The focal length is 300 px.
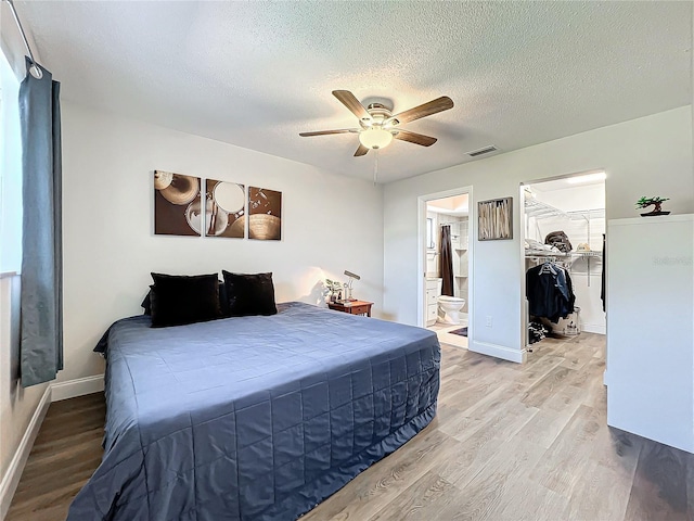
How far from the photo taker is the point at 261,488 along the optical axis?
131 centimetres

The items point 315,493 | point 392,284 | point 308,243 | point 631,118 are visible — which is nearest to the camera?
point 315,493

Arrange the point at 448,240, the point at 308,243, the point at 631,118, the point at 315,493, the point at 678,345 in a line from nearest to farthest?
the point at 315,493
the point at 678,345
the point at 631,118
the point at 308,243
the point at 448,240

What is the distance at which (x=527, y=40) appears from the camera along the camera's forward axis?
5.73 feet

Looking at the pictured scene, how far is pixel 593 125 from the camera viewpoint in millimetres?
2801

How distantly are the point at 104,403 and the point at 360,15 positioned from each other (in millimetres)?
3287

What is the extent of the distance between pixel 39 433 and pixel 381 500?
7.43ft

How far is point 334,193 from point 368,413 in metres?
3.25

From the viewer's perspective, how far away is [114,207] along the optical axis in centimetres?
273

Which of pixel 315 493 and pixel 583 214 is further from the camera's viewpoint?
pixel 583 214

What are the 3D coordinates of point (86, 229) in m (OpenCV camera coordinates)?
(-2.24, -0.27, 2.60)

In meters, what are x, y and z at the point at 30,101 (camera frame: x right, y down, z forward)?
(-1.74, -0.87, 1.66)

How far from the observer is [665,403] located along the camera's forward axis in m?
1.98

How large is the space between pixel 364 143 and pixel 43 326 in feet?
7.84

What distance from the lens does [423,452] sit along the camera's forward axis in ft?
6.11

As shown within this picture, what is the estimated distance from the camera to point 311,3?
1514 millimetres

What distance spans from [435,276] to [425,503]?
16.8 ft

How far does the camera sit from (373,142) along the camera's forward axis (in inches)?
92.0

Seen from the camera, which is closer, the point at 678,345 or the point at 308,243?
the point at 678,345

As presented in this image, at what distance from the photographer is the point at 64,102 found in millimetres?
2488

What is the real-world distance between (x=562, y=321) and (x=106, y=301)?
19.3ft

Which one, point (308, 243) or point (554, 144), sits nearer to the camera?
point (554, 144)

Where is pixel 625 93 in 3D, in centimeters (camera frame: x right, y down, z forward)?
(209, -125, 227)
